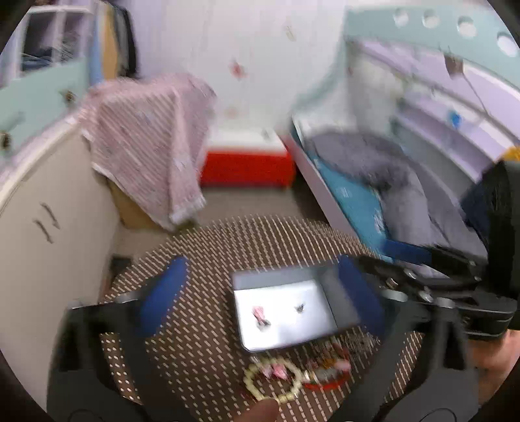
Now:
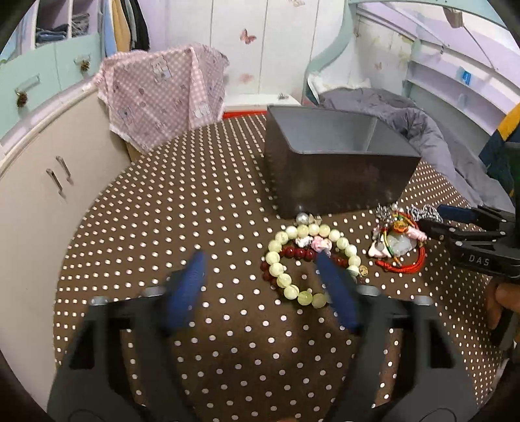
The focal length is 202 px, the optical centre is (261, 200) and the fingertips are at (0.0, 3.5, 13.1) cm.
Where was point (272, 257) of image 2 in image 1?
[248, 381]
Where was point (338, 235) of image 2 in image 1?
[289, 364]
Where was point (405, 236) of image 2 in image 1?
[332, 367]
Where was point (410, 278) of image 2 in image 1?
[330, 393]
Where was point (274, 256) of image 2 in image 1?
[249, 381]
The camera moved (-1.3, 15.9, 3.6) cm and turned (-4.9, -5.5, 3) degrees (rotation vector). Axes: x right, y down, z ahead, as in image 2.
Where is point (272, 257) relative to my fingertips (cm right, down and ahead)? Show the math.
In image 1: (248, 381)
Lens distortion: too large to triangulate
Depth by eye ≈ 13.8 cm
Right of the camera = (x - centre x) * depth / focal length = (272 - 261) * 13.8 / 202 = 0.8 cm
Down from the camera = (y - centre y) * depth / focal length = (257 - 200) * 13.8 / 202 = 3.9 cm
From the fingertips = (right, down, depth) - fingertips = (0.8, 3.9, 13.8) - (0.0, 3.5, 13.1) = (0.8, 0.4, 0.7) cm
Is that point where the fingertips would close? maybe
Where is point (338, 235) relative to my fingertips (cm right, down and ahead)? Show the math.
In image 1: (289, 364)
Lens distortion: too large to triangulate
Depth by eye ≈ 14.9 cm
Right of the camera ≈ 6.1 cm
Down from the camera ≈ 2.8 cm
From the fingertips = (right, down, depth) - fingertips = (6.1, 2.8, 14.9) - (0.0, 3.5, 13.1) = (6.1, -0.7, 1.8) cm
Is that point where the fingertips would close? no
